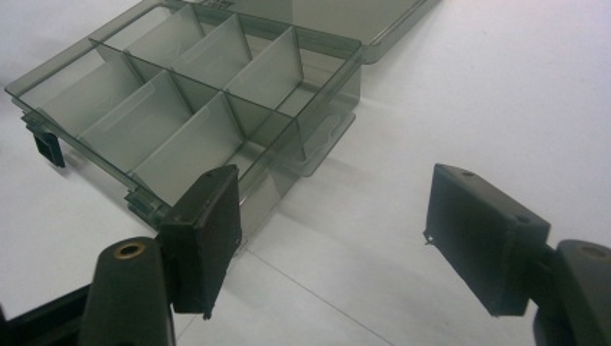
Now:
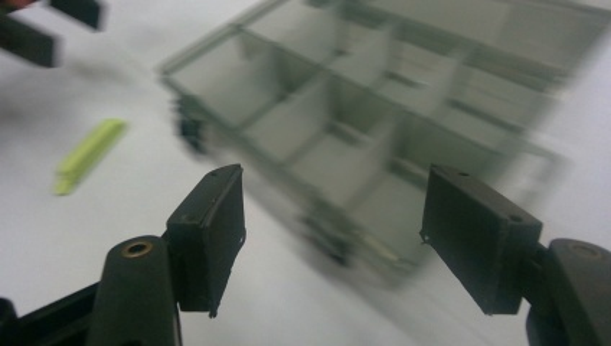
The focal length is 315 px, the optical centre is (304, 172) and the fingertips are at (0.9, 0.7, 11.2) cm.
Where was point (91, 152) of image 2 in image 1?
out of view
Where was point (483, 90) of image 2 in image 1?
[319, 68]
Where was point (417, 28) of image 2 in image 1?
[251, 20]
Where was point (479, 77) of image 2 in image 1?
[311, 56]
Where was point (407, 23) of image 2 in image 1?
[242, 17]
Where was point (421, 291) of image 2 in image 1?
[252, 254]
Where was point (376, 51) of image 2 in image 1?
[220, 45]
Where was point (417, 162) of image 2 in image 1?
[258, 140]
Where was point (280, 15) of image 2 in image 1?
[139, 24]
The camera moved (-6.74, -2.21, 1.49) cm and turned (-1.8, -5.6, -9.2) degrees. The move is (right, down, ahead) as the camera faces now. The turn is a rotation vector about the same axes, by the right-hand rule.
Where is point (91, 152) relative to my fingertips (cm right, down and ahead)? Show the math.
Same point in image 1: out of view, so can't triangulate
Estimated depth ≈ 22.1 cm
Right of the camera ≈ -15.1 cm
Down from the camera ≈ -1.4 cm
Offset = (right, down, depth) - fingertips = (-15.1, -1.4, 22.1) - (0.9, 0.7, 11.2) = (-16.0, -2.1, 10.9) cm
Is that point where the fingertips would close? no
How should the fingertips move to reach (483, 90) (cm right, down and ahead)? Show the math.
Same point in image 1: (319, 68)
Lens distortion: small
With the camera's turn undone = (319, 68) rotated by (1.8, 5.6, 9.2) degrees = (368, 62)
Shift in x = 368 - 483 = -115 px
Pixels from centre = 368 - 304 = 64 px
Depth = (focal length × move right - pixels from centre × move ahead) / shift = (315 × (-6.74) - 64 × 1.49) / (-115) = (-2123.1 - 95.36) / (-115) = -2218.46 / (-115) = 19.3 cm
Right of the camera ≈ 11.1 cm
Down from the camera ≈ -5.1 cm
Offset = (right, down, depth) - fingertips = (11.1, -5.1, 19.3) - (0.9, 0.7, 11.2) = (10.2, -5.8, 8.1) cm
Is that point where the fingertips would close? no
